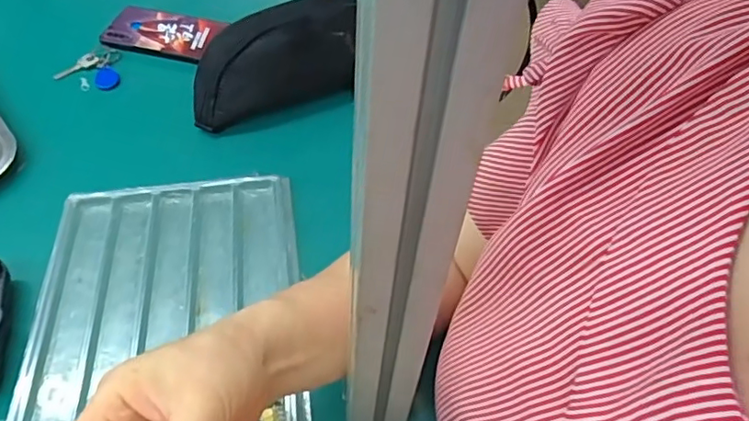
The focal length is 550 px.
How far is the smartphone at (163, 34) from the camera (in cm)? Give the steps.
Edges: (100, 40), (227, 25)
True size across the view ≈ 16.0 cm
Apparent size = √((227 - 100)² + (40 - 25)²) = 128 px
Depth = focal length · true size / apparent size = 550 · 16.0 / 128 = 68.8 cm
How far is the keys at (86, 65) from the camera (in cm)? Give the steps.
Edges: (55, 74), (116, 86)
True size across the view ≈ 7.4 cm
Apparent size = √((116 - 55)² + (86 - 74)²) = 62 px
Depth = focal length · true size / apparent size = 550 · 7.4 / 62 = 65.6 cm
